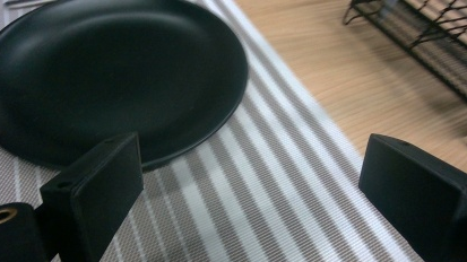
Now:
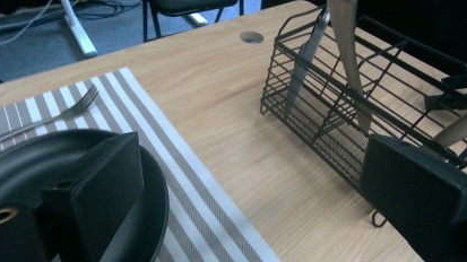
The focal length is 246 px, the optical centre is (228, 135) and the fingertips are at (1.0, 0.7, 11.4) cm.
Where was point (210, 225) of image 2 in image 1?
[286, 109]
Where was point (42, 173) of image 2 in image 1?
[110, 25]
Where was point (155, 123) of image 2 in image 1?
[229, 12]
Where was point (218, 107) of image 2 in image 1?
[296, 11]
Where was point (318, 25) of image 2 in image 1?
out of view
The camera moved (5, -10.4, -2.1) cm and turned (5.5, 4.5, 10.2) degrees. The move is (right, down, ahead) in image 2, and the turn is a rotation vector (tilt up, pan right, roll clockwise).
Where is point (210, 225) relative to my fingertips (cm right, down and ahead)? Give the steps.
In image 1: (286, 109)
Lens distortion: small
Without the rotation = (286, 109) rotated by (-5.5, -4.5, -10.2) degrees = (262, 125)
Shift in y = 125 − 225 = -100 px
Pixels from centre = 125 − 135 = -10 px
Depth = (focal length × move down − pixels from centre × move ahead) / shift = (246 × (-10.4) − (-10) × (-2.1)) / (-100) = (-2558.4 − 21) / (-100) = -2579.4 / (-100) = 25.8 cm
Right of the camera = (x − centre x) × depth / focal length = (210 − 228) × 25.8 / 246 = -1.9 cm
Down from the camera = (y − centre y) × depth / focal length = (225 − 135) × 25.8 / 246 = 9.4 cm
From the fingertips = (right, down, depth) − fingertips = (-1.9, 9.4, 25.8) − (1.0, 0.7, 11.4) = (-2.9, 8.7, 14.4) cm
Between the fingers? no
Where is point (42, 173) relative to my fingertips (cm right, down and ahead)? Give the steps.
In image 1: (110, 25)
Lens distortion: small
Without the rotation = (110, 25) rotated by (-5.5, -4.5, -10.2) degrees = (74, 72)
Shift in y = 72 − 173 = -101 px
Pixels from centre = 72 − 135 = -63 px
Depth = (focal length × move down − pixels from centre × move ahead) / shift = (246 × (-10.4) − (-63) × (-2.1)) / (-101) = (-2558.4 − 132.3) / (-101) = -2690.7 / (-101) = 26.6 cm
Right of the camera ≈ -20.3 cm
Down from the camera ≈ 4.1 cm
From the fingertips = (right, down, depth) − fingertips = (-20.3, 4.1, 26.6) − (1.0, 0.7, 11.4) = (-21.3, 3.4, 15.2) cm
Between the fingers? no
